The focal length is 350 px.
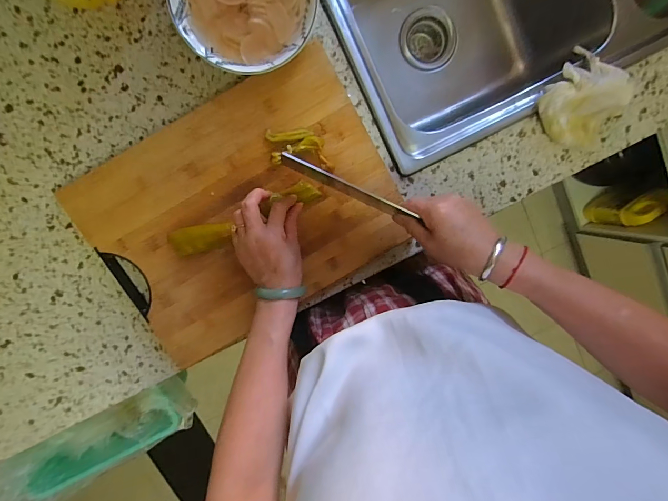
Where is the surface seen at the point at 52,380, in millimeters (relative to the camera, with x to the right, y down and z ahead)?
(-412, 190, 517)

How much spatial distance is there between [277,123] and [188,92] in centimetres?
12.8

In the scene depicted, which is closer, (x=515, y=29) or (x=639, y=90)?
(x=639, y=90)

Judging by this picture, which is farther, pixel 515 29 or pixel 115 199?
pixel 515 29

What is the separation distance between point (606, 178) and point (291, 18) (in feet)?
3.71

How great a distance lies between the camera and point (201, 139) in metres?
0.46

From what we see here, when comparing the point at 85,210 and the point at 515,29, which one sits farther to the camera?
the point at 515,29

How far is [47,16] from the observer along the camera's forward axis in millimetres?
444

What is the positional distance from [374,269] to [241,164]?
241mm

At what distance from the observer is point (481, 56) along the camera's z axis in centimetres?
71.6

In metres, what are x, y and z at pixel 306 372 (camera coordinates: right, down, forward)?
(-0.028, 0.124, 0.358)

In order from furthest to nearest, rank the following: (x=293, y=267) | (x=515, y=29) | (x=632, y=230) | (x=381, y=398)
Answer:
(x=632, y=230), (x=515, y=29), (x=293, y=267), (x=381, y=398)

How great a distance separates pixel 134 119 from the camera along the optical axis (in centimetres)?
47.2

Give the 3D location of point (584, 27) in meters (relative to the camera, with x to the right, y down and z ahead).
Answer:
(0.387, -0.344, 0.545)

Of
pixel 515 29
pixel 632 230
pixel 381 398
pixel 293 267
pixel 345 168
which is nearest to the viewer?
pixel 381 398

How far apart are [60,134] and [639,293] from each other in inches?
59.99

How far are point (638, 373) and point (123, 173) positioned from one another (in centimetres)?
60.0

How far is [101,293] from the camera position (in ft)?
1.66

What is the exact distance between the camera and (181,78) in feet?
1.54

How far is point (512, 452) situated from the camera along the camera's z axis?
19.5cm

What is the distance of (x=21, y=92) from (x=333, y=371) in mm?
526

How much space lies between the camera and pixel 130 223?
0.47 meters

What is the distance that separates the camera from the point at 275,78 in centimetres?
45.3
